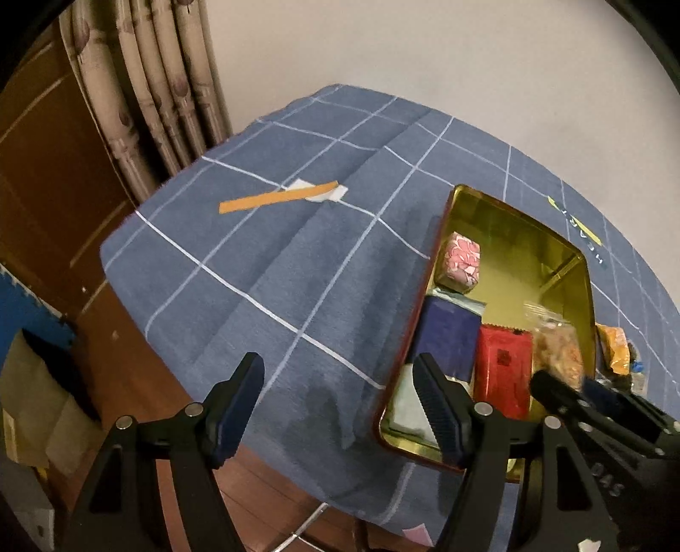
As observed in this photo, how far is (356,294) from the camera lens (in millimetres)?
205

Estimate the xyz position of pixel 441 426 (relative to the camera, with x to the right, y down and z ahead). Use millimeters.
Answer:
(35, 47, 76)

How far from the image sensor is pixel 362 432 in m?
0.16

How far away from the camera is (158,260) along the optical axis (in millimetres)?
229

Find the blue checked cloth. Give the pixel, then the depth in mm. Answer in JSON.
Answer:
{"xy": [264, 272], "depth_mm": 226}

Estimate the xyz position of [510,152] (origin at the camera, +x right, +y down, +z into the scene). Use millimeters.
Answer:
(320, -255, 362)

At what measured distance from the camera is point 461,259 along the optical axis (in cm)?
20.4

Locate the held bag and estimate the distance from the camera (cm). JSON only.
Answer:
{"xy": [557, 348], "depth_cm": 12.4}

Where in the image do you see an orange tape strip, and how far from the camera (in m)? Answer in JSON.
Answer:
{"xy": [276, 198], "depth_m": 0.271}

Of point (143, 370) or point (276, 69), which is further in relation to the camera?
point (143, 370)

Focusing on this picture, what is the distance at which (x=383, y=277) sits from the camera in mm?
214

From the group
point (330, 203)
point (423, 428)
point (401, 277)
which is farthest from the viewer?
point (330, 203)

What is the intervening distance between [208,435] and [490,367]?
193 millimetres

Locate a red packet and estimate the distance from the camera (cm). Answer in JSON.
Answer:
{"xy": [502, 370], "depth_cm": 17.1}

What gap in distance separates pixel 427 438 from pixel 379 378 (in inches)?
2.24

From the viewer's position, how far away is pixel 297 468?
150mm

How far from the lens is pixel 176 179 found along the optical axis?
0.29 metres

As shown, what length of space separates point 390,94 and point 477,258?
1.485 ft

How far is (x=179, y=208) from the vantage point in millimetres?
265

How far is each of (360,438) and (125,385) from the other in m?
0.89

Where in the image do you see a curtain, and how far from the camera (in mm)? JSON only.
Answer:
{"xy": [157, 98], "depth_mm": 486}

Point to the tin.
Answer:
(585, 289)

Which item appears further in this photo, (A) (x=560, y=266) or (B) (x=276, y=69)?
(B) (x=276, y=69)
